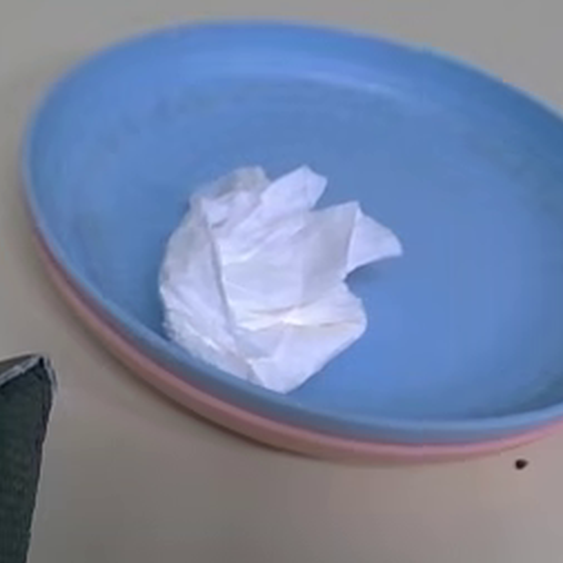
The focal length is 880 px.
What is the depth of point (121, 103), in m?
0.29
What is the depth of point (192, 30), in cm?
31.3
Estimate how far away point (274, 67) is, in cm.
33.6
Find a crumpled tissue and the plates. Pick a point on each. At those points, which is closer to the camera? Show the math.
Crumpled tissue: at (270, 272), depth ≈ 24.3 cm
Plates: at (504, 265), depth ≈ 29.4 cm
Comparison: 24.3 < 29.4
Answer: crumpled tissue
